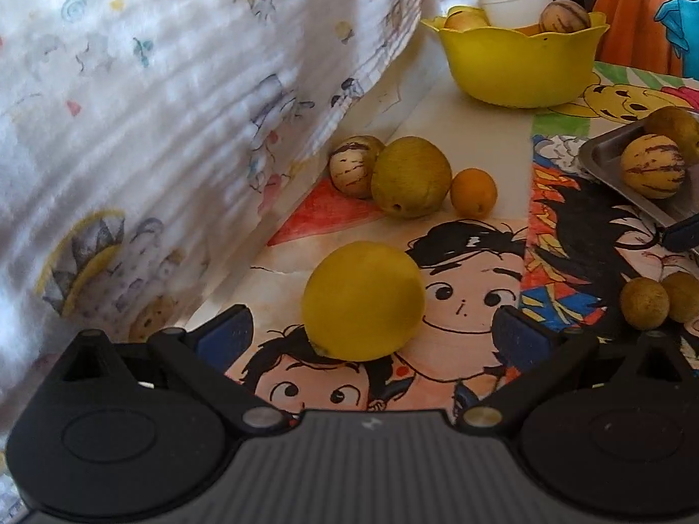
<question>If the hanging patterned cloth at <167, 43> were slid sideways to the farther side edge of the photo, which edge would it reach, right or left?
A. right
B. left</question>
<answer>A.</answer>
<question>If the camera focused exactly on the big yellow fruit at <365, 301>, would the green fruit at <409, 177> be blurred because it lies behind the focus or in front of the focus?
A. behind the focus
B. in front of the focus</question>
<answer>A.</answer>
